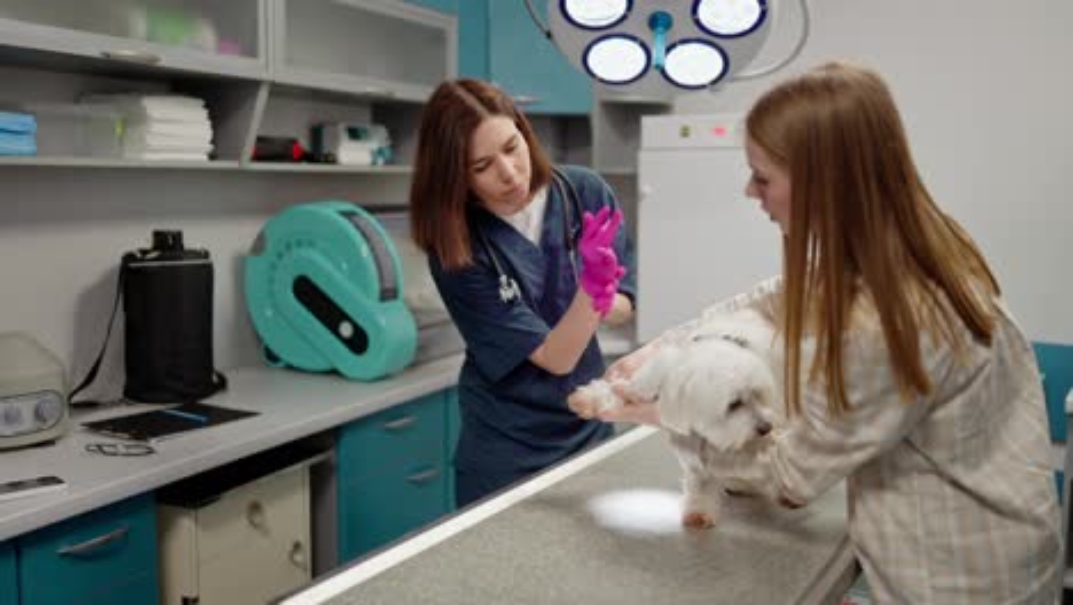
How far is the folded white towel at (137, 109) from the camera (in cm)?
246.9
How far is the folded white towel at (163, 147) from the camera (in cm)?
249.6
